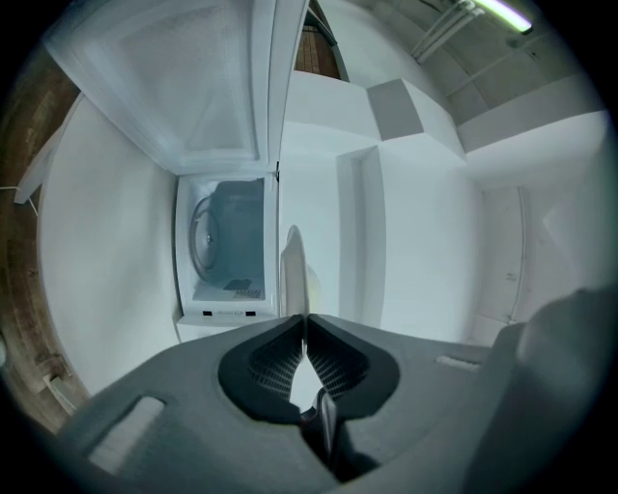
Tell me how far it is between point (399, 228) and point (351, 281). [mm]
363
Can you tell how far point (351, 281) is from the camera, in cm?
75.3
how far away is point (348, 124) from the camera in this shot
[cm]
52.9
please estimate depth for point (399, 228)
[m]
0.632
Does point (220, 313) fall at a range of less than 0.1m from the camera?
no
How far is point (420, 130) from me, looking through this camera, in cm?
45.9
